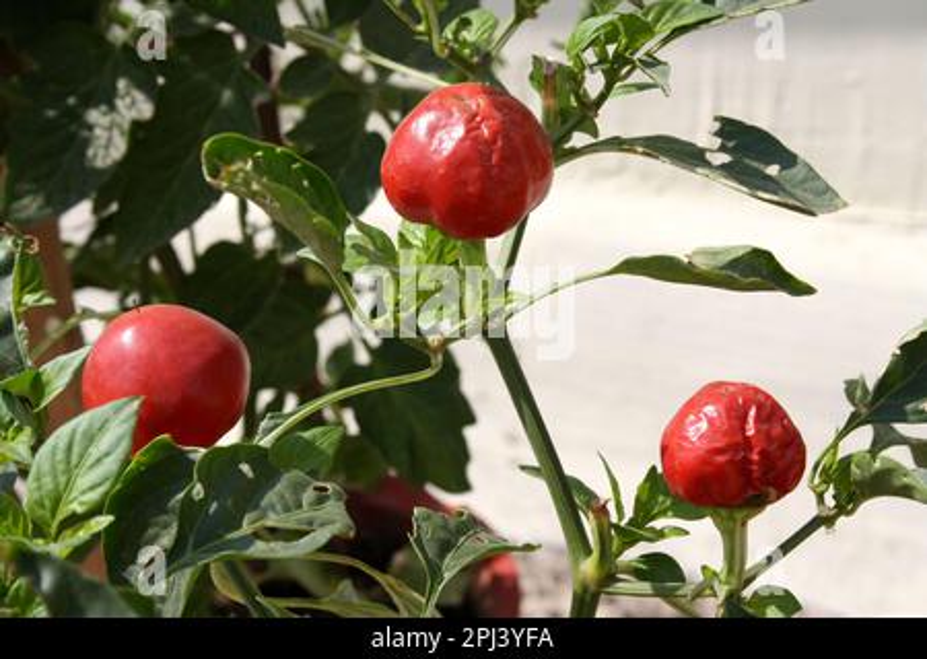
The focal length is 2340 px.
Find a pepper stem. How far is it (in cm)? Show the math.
Location: (732, 557)
Endpoints: (728, 616), (736, 509)
Span in pixels = sqrt((736 - 728)^2 + (616 - 509)^2) = 107 px
Real span: about 2.4 cm
Depth = focal length * real span / span in pixels = 2340 * 2.4 / 107 = 52.5 cm
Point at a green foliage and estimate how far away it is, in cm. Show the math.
Location: (736, 165)
Endpoints: (569, 151), (845, 202)
Span in pixels = sqrt((845 - 569)^2 + (202 - 151)^2) = 281 px
Real span: about 6.5 cm
Depth = focal length * real span / span in pixels = 2340 * 6.5 / 281 = 54.1 cm
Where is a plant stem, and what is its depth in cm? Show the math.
Location: (548, 470)
Endpoints: (501, 336), (594, 614)
Span in pixels = sqrt((594 - 501)^2 + (614 - 336)^2) = 293 px
Real span: about 6.7 cm
Depth = focal length * real span / span in pixels = 2340 * 6.7 / 293 = 53.5 cm
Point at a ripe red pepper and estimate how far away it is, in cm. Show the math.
Location: (468, 161)
Endpoints: (382, 174), (551, 151)
Span in pixels = sqrt((551 - 382)^2 + (174 - 151)^2) = 171 px
Real span: about 3.6 cm
Depth = focal length * real span / span in pixels = 2340 * 3.6 / 171 = 49.3 cm
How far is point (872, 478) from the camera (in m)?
0.53
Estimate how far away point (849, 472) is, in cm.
54.5
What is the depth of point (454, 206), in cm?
49.6
